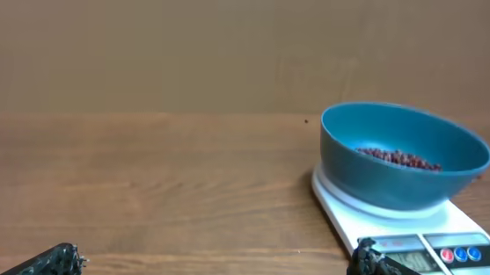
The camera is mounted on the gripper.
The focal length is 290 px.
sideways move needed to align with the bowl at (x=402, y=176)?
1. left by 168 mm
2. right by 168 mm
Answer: 2.
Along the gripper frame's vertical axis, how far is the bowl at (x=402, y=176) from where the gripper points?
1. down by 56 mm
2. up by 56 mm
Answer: 1.
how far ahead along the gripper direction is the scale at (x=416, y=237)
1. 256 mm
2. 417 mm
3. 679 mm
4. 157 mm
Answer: 4.
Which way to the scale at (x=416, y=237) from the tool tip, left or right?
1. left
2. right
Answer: 2.
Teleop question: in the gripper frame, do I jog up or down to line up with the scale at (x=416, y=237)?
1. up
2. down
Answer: 2.
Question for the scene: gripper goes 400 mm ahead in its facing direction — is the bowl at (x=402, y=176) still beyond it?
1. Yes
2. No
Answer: 2.
